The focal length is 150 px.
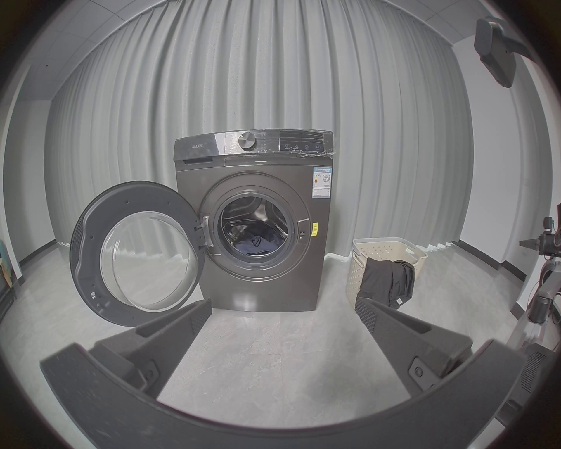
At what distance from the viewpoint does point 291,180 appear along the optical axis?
0.508 meters

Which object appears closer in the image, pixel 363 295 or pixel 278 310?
pixel 363 295

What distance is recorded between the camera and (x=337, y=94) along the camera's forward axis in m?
0.844

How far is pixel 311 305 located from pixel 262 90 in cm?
135.8

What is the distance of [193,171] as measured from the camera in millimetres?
494

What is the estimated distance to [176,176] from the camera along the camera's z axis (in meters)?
0.502

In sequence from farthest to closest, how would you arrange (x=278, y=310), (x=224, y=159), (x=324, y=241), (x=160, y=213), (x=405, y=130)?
(x=405, y=130)
(x=278, y=310)
(x=324, y=241)
(x=224, y=159)
(x=160, y=213)

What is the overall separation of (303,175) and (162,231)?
1.228 m

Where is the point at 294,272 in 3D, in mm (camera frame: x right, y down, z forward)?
(63, 212, 632)

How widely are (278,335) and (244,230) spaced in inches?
23.44

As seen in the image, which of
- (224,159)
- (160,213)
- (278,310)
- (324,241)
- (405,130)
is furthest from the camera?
(405,130)

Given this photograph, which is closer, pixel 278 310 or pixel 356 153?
pixel 278 310

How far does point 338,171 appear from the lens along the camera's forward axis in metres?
1.076

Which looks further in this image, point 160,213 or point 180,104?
point 180,104

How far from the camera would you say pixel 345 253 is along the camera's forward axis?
1227 mm

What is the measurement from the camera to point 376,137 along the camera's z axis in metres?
0.927

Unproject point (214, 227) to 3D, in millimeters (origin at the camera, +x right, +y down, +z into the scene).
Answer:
(-260, 17, 572)

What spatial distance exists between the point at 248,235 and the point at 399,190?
4.283 ft

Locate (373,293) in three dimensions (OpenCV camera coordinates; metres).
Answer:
(0.409, 0.309, 0.564)

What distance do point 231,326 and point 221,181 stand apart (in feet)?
2.200

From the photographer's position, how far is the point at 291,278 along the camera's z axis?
0.643 metres

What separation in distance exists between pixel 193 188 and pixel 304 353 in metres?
0.804

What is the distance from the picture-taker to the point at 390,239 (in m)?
0.791
